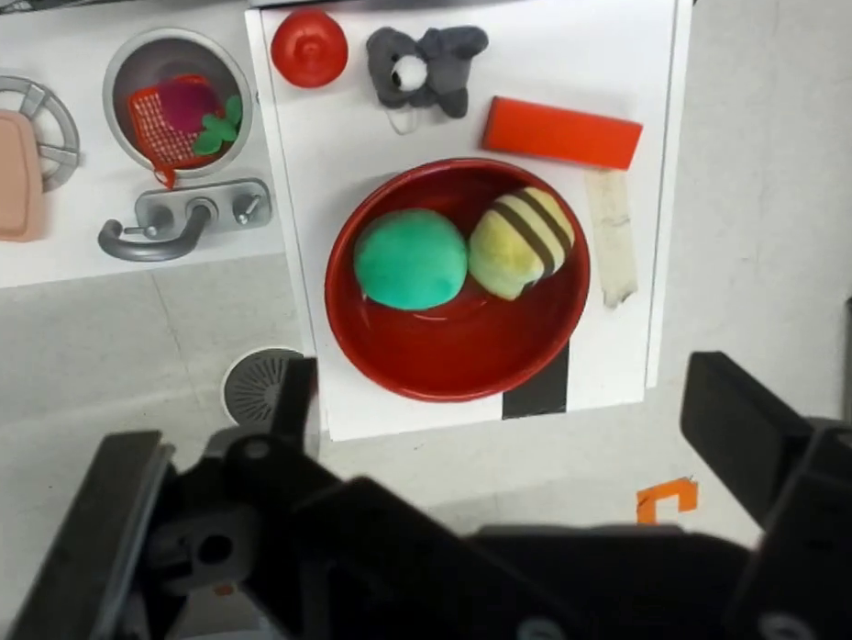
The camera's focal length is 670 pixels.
Q: Of the sink and the grey plush located at x=425, y=70, which sits deeper in the scene?
A: The sink.
Q: How far is the red pepper from where the picture was taken?
A: 341 millimetres.
Q: i need the depth for the round green plush located at x=410, y=260
A: 384 millimetres.
Q: Which is further into the scene, the red block or the metal faucet?
A: The metal faucet.
Q: how wide the red pepper is?
A: 37 millimetres.
